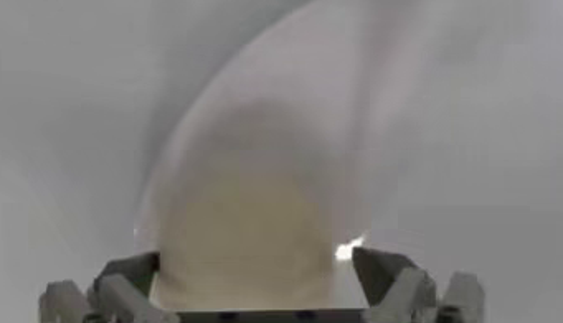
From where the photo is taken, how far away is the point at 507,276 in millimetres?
264

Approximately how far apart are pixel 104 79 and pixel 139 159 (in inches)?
1.73

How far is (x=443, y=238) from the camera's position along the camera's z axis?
26.4cm

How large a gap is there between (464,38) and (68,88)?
0.632 ft

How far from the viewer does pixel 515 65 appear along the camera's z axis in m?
0.25

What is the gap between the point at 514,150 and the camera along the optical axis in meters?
0.26

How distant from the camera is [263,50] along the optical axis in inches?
9.44

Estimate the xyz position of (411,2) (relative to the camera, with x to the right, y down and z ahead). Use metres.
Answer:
(0.057, -0.070, 0.242)

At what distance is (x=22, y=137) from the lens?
10.65 inches

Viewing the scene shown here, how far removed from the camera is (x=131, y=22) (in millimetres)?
268

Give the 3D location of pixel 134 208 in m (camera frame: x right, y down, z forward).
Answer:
(-0.074, 0.024, 0.270)

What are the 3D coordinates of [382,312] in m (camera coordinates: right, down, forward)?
(0.029, 0.044, 0.162)

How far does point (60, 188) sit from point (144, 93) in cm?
6.5

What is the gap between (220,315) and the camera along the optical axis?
0.17 m

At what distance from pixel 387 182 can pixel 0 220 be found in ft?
0.64

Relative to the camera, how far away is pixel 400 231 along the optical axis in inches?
10.39

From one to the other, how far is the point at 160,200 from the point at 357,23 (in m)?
0.12

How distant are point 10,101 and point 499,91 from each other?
24.0 centimetres
